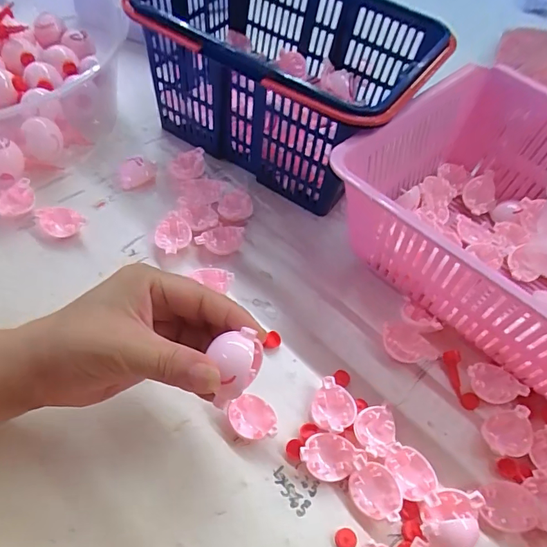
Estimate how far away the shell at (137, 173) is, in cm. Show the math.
Endpoints: (118, 174), (155, 174)
Actual size: about 3.3 cm
Size in the image = 155 - 118 = 37 px
Focal length: about 440 px
Depth = focal length * actual size / size in the image = 440 * 3.3 / 37 = 39.2 cm
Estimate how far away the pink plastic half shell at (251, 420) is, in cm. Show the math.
Endpoints: (226, 416), (276, 416)
Actual size: about 3.3 cm
Size in the image = 276 - 226 = 50 px
Depth = focal length * actual size / size in the image = 440 * 3.3 / 50 = 29.0 cm
